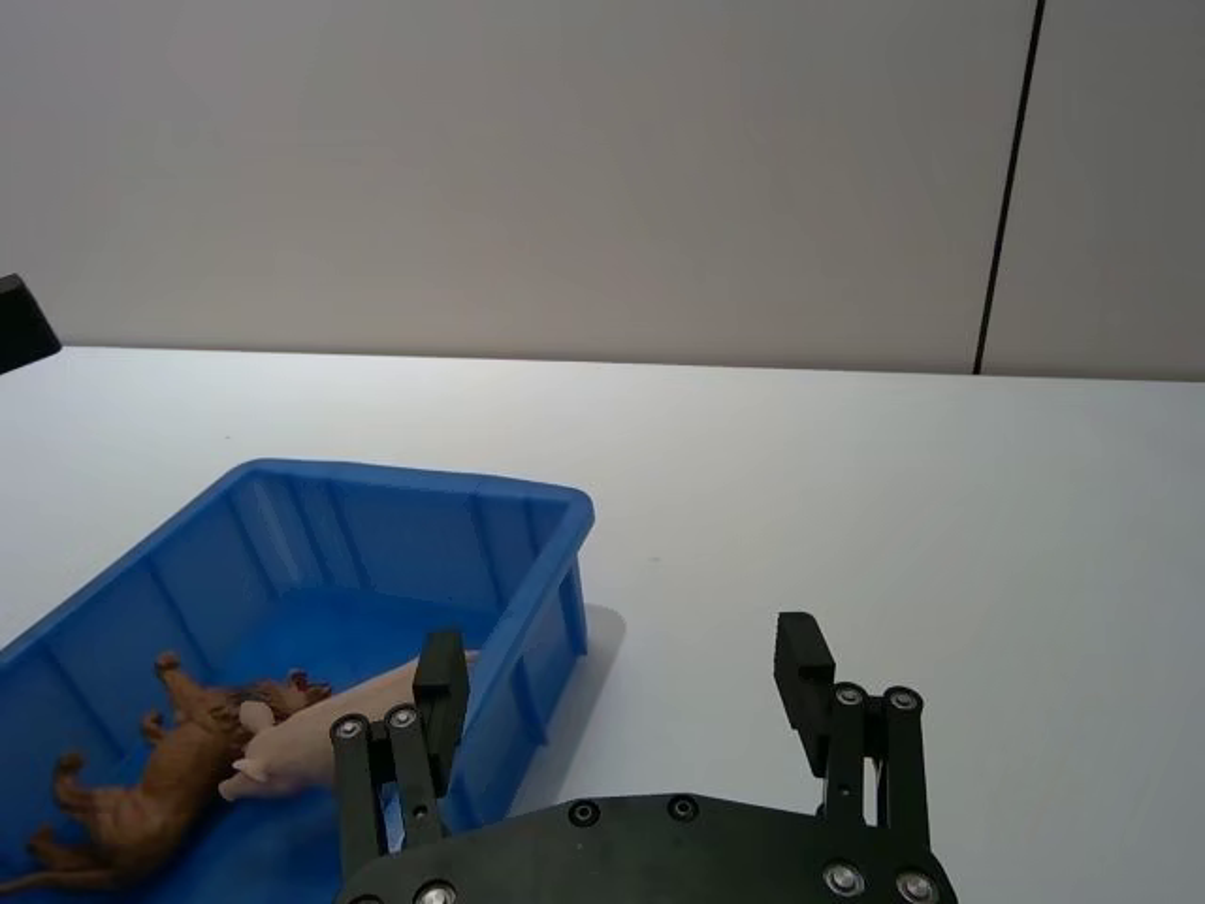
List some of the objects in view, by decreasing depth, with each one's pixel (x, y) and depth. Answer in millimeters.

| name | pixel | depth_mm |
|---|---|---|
| blue plastic bin | [339, 573] | 359 |
| brown toy lion | [132, 831] | 243 |
| pink toy pig | [294, 754] | 236 |

